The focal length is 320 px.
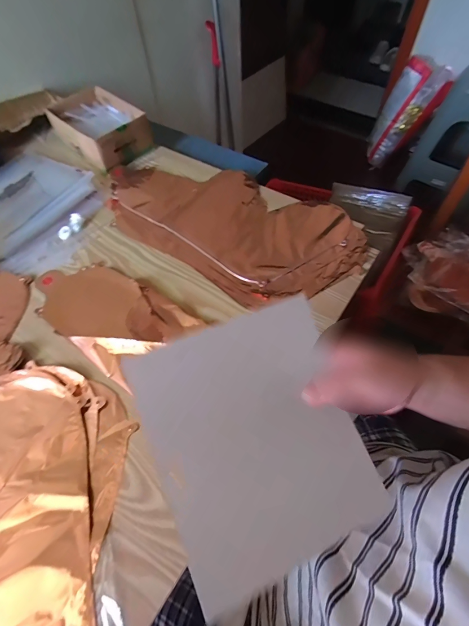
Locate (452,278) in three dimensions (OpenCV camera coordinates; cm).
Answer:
(54.0, -8.6, 78.2)

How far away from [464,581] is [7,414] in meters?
0.457

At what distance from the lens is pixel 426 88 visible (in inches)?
68.63

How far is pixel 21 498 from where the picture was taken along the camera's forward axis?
0.334 metres

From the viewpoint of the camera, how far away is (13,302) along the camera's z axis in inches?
18.72

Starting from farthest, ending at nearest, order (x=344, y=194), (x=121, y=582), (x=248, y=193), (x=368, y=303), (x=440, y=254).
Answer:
(x=344, y=194), (x=440, y=254), (x=368, y=303), (x=248, y=193), (x=121, y=582)

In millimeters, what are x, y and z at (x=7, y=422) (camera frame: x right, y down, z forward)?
(-271, 131, 377)

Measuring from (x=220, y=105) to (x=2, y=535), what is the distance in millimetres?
1354

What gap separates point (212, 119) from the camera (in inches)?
48.17

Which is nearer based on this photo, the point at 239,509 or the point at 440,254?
the point at 239,509

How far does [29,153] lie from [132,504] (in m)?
0.747

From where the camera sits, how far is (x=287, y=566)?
0.795 feet

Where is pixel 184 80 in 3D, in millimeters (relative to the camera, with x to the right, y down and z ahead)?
(-170, -792, 1076)

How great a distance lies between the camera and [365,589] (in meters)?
0.250

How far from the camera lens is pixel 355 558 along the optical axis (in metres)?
0.285

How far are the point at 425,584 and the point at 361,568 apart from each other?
76 millimetres

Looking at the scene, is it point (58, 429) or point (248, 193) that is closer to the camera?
point (58, 429)

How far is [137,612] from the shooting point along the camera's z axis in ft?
0.936

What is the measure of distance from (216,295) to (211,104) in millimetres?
1034

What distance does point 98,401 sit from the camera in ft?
1.265

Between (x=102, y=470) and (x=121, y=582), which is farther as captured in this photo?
(x=102, y=470)

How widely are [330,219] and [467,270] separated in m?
0.511

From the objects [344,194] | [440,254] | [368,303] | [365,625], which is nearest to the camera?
[365,625]
